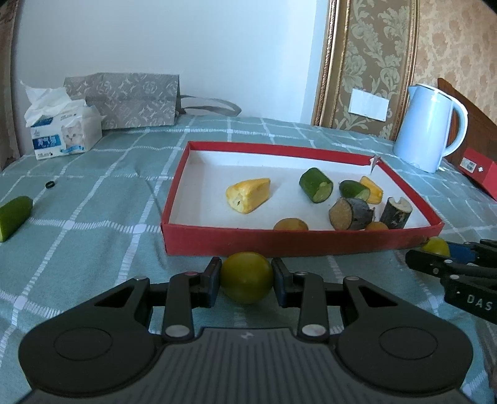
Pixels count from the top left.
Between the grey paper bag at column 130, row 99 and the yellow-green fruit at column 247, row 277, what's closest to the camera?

The yellow-green fruit

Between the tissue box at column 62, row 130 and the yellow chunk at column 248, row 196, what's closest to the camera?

The yellow chunk

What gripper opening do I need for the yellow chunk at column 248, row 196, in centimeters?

Approximately 3.2cm

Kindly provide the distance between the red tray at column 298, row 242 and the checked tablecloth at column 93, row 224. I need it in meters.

Approximately 0.197m

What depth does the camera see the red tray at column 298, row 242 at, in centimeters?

Approximately 18.4cm

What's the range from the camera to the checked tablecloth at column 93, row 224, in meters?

Approximately 0.198m

